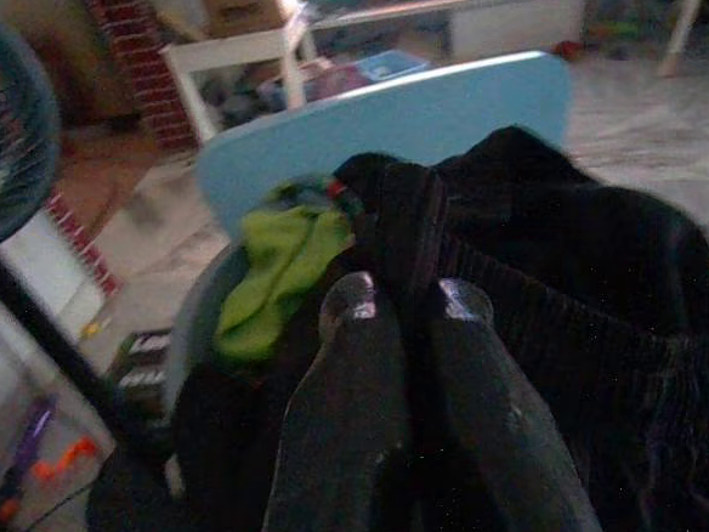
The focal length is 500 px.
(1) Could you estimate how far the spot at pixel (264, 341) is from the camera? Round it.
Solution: The spot at pixel (264, 341) sits about 33 cm away.
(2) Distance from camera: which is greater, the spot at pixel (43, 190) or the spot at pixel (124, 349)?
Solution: The spot at pixel (124, 349).
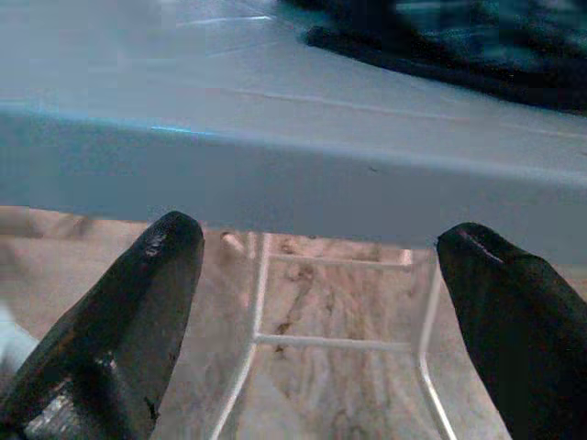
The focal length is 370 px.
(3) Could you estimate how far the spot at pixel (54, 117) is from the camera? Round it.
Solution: The spot at pixel (54, 117) sits about 11 cm away.
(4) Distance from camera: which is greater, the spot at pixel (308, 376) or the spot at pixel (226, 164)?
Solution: The spot at pixel (308, 376).
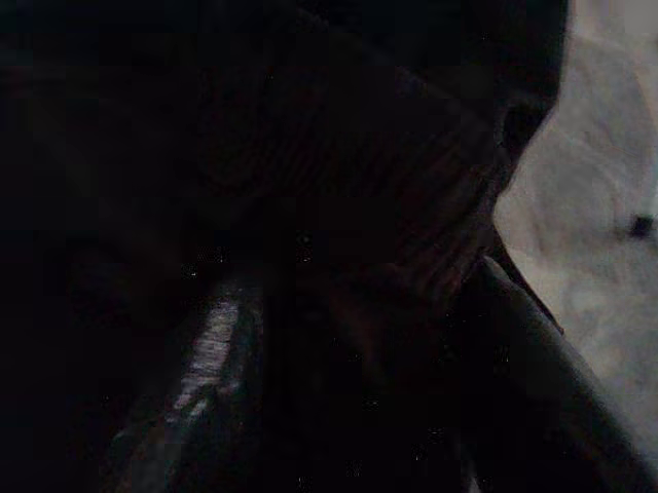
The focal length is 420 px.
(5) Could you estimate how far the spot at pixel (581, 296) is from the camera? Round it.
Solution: The spot at pixel (581, 296) sits about 60 cm away.
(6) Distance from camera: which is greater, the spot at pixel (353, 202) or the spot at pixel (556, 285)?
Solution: The spot at pixel (556, 285).
